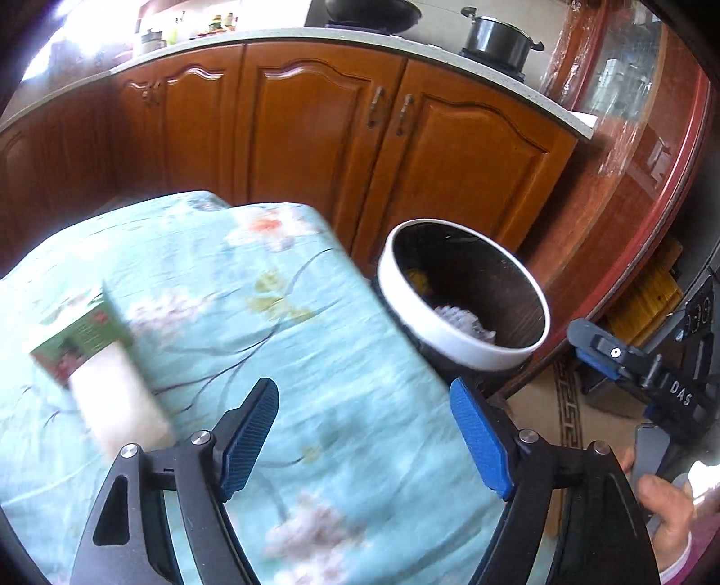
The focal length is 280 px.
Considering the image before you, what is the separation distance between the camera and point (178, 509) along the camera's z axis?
98 millimetres

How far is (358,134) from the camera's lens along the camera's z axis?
1.942 feet

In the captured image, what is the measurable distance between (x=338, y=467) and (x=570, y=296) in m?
0.687

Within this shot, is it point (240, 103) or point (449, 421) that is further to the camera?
point (240, 103)

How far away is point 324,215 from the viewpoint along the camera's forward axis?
0.785m

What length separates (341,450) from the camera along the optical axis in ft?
0.491

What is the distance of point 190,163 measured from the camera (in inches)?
29.48

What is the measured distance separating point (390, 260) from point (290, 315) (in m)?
0.097

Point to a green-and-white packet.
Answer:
[94,360]

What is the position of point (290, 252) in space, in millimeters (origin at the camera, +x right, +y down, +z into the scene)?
(-71, -54, 257)

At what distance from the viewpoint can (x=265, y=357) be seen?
0.180 metres

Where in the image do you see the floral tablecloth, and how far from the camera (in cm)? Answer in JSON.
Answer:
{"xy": [224, 279], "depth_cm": 21.8}

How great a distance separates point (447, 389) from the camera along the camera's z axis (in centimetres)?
20.3

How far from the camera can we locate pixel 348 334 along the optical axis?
8.15 inches

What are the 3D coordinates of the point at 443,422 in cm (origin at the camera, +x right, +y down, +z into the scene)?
(5.4, 7.8, 17.5)

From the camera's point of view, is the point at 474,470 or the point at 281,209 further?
the point at 281,209

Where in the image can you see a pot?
[497,38]

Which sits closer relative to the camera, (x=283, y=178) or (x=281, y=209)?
(x=281, y=209)

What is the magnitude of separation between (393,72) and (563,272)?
24.60 inches

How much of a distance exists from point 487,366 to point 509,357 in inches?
0.77
